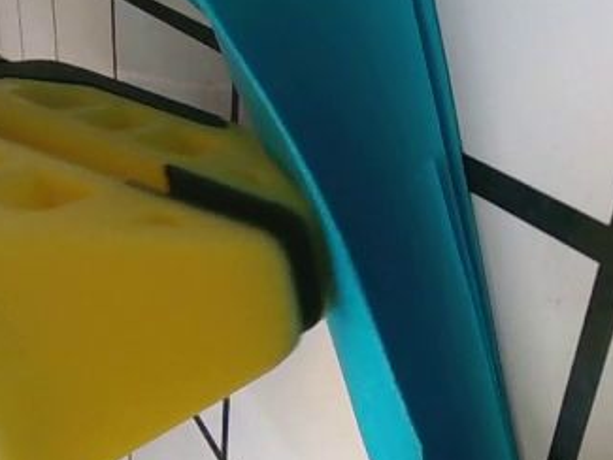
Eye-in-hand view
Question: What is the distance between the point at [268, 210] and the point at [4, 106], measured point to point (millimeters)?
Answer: Somewhere around 46 millimeters.

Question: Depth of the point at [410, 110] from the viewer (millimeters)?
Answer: 86 millimeters, roughly.

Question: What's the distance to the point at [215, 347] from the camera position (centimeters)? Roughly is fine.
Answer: The depth is 9 centimeters.

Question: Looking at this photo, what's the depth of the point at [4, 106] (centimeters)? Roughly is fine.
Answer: The point at [4, 106] sits about 12 centimeters away.

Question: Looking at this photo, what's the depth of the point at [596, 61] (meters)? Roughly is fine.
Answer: The point at [596, 61] sits about 0.07 meters away.

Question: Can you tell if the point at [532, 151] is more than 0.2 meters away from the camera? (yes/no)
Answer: no

